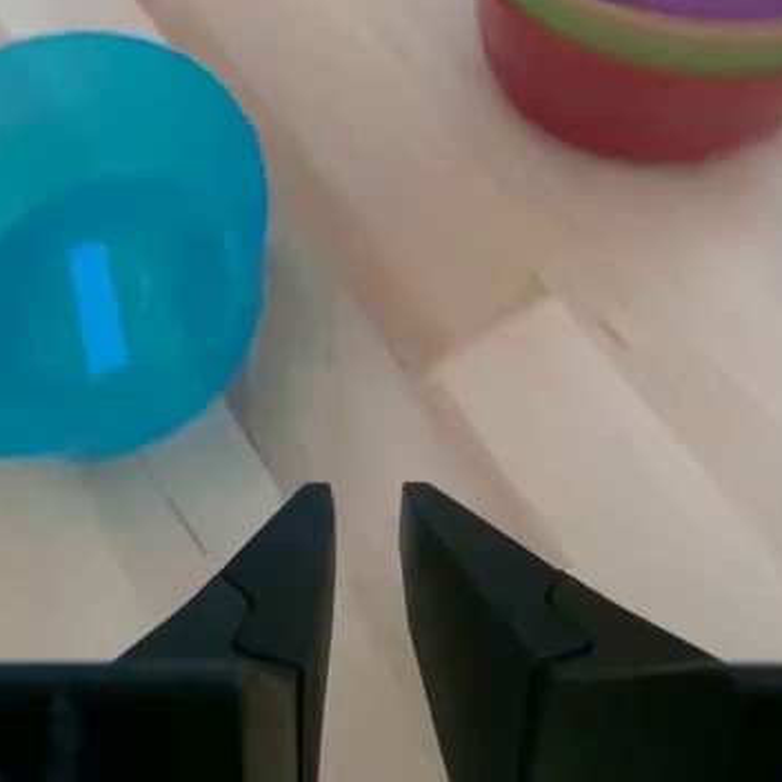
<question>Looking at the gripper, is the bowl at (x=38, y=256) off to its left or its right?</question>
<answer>Left.</answer>
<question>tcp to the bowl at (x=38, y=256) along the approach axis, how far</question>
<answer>131 millimeters.</answer>
